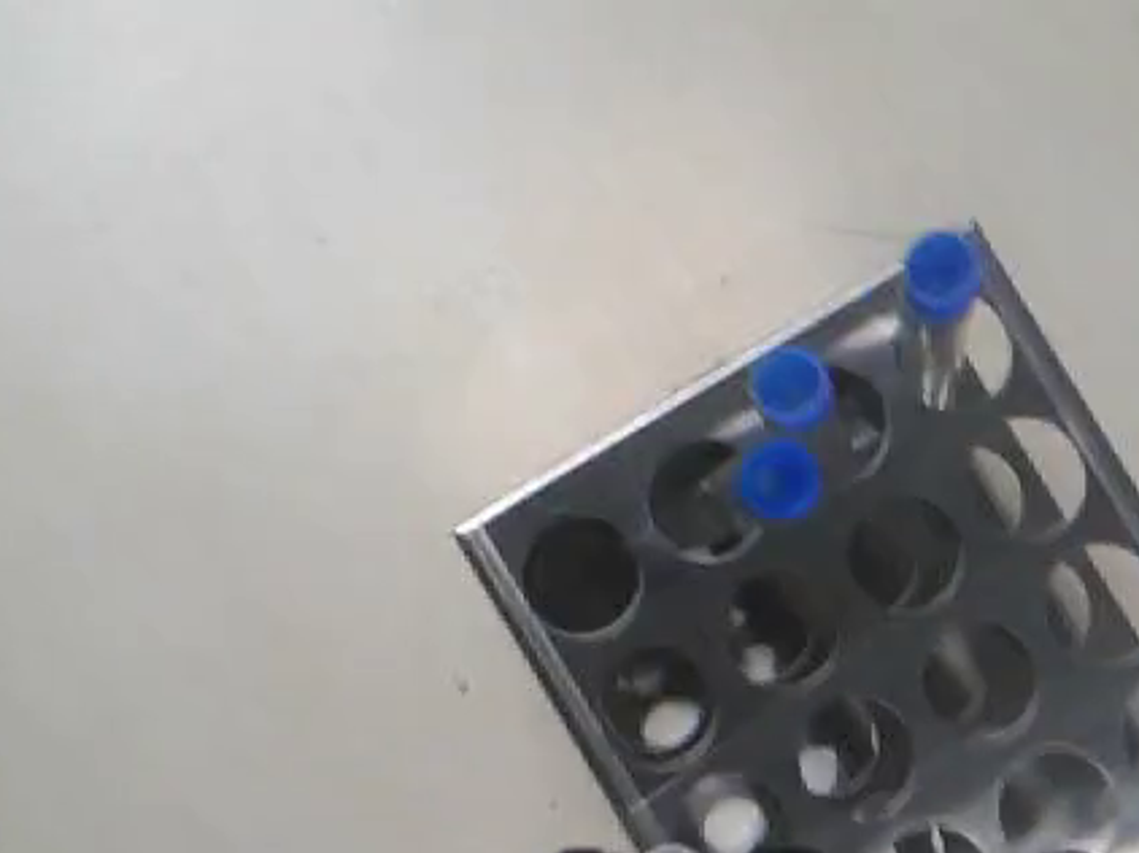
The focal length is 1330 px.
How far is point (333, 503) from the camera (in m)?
0.317
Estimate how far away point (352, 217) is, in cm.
32.1
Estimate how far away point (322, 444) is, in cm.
31.8
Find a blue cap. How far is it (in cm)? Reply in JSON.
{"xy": [943, 268], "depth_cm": 20.6}
